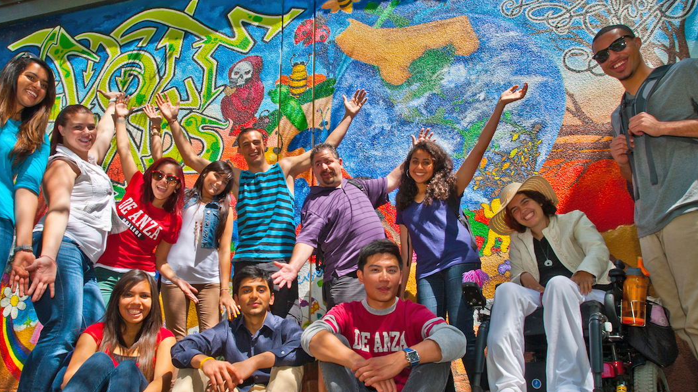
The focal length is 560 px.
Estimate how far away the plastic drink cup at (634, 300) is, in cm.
277.7
